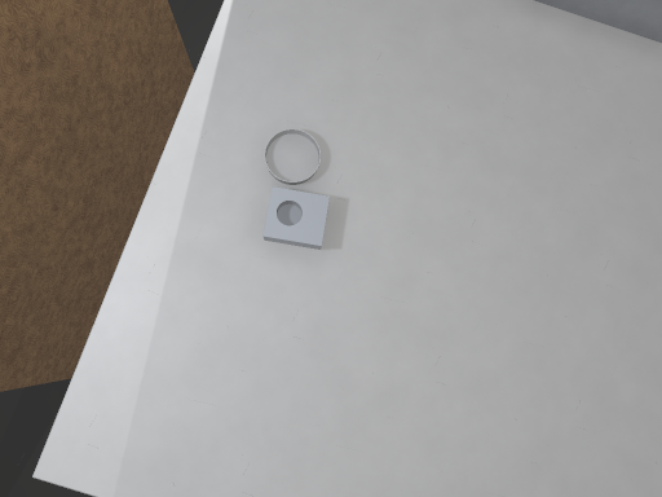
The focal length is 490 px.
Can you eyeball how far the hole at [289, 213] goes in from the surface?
2.1 cm

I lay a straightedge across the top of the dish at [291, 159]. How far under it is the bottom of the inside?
1.4 cm

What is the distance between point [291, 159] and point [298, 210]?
8.5 cm

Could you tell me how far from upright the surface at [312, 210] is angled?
90°

